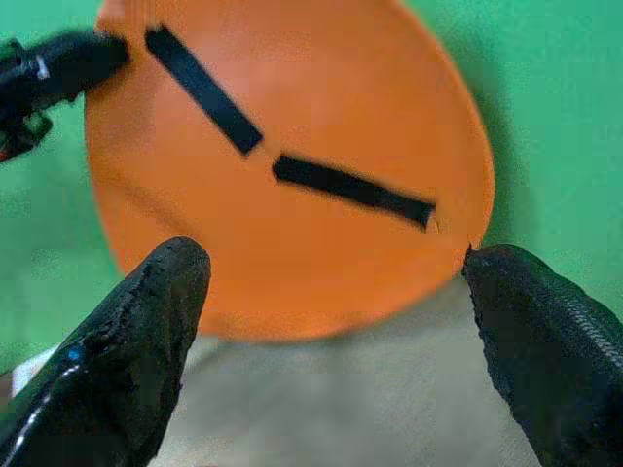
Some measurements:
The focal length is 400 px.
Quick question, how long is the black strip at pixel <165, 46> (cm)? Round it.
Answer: It's 8 centimetres long.
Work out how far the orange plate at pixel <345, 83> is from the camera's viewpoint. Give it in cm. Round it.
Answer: Estimated at 22 centimetres.
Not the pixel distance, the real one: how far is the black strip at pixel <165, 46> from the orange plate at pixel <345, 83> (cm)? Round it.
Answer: About 10 centimetres.
